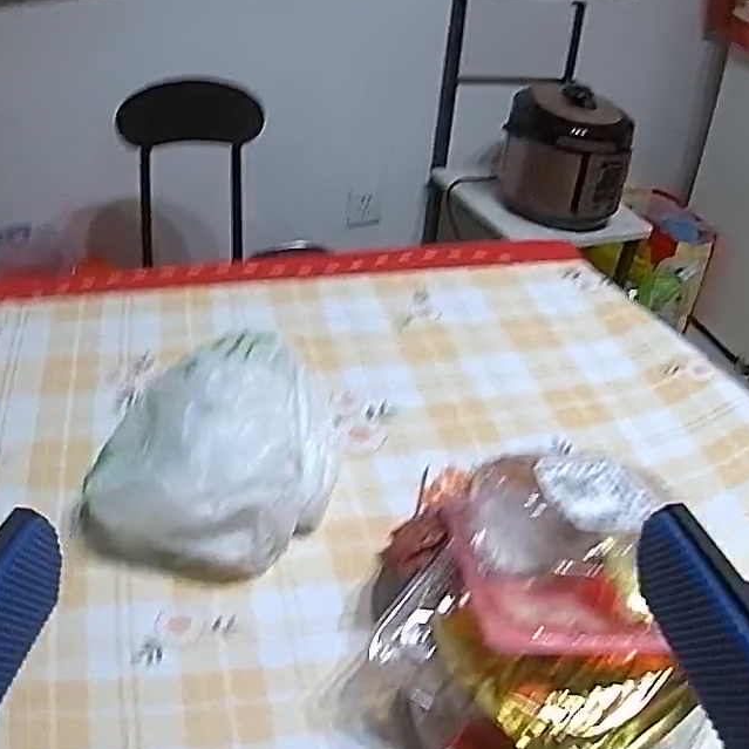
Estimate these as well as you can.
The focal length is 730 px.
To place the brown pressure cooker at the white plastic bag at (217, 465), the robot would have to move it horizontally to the left in the image.
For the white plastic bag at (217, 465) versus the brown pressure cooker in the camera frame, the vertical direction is down.
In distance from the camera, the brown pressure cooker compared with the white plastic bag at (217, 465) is farther.
